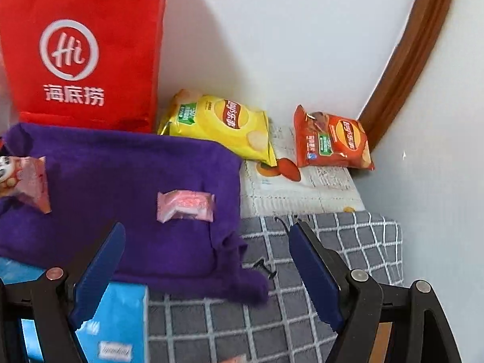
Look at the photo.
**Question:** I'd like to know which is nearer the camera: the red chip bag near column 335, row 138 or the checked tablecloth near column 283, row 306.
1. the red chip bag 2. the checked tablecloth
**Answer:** 2

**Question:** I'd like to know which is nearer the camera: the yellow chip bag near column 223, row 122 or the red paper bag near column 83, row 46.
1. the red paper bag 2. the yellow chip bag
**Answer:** 1

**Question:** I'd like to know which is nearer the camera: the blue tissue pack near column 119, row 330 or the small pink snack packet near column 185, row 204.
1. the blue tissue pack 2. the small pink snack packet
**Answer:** 1

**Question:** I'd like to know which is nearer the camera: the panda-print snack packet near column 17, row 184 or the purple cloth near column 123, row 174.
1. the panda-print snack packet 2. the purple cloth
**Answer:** 1

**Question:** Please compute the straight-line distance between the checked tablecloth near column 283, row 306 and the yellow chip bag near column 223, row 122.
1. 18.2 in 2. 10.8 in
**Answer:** 2

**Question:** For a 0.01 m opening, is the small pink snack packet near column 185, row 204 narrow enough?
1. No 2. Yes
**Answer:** 1

